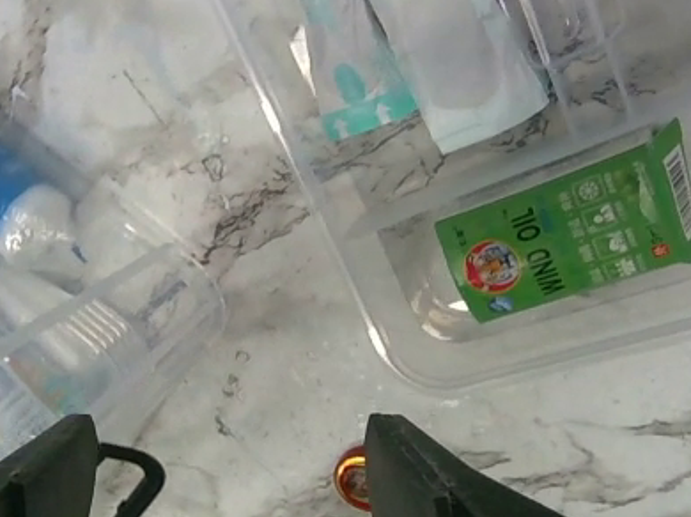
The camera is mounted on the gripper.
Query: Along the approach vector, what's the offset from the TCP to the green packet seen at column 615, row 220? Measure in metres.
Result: About 0.048 m
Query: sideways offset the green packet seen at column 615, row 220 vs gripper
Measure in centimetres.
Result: Right 9.4 cm
